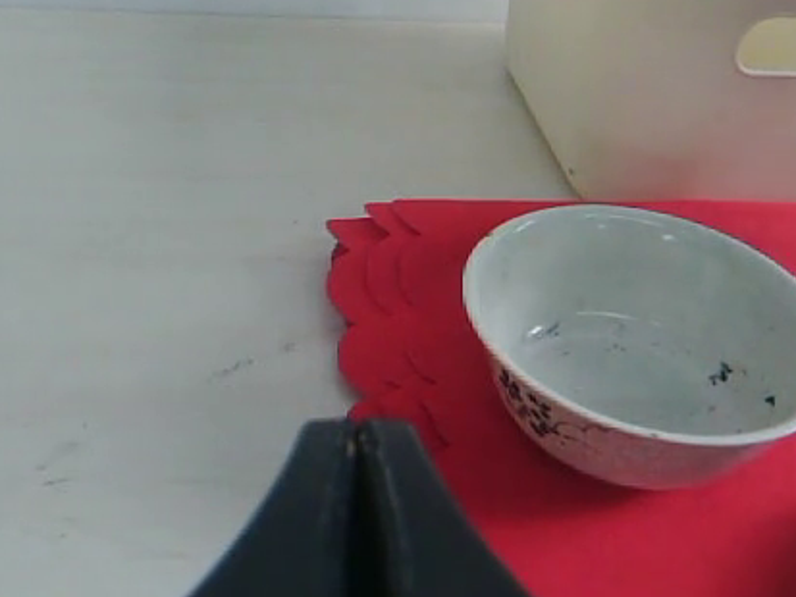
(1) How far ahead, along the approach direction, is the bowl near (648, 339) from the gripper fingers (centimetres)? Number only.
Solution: 23.4
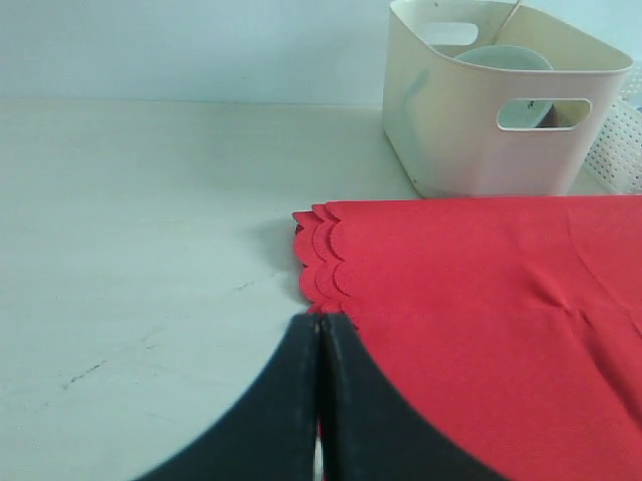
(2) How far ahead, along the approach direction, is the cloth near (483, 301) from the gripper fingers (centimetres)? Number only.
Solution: 22.4
